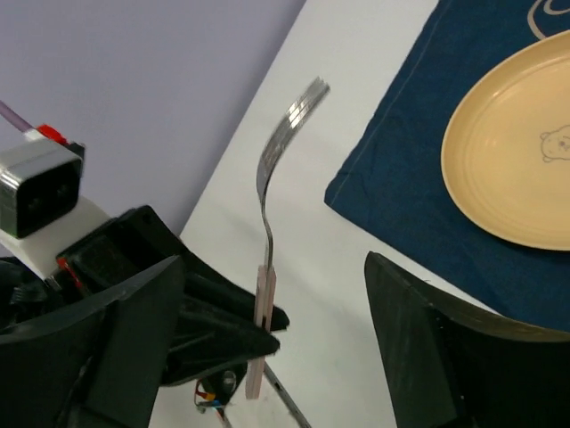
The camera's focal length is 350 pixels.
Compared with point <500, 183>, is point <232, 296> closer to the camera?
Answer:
Yes.
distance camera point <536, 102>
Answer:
32.0 centimetres.
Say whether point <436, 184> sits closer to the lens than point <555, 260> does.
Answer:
No.
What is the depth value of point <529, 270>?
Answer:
28.8 centimetres.
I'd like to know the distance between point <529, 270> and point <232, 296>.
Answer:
24.4 centimetres.
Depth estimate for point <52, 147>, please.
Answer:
18.9 centimetres.
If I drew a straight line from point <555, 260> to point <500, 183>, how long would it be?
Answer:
8.1 centimetres.
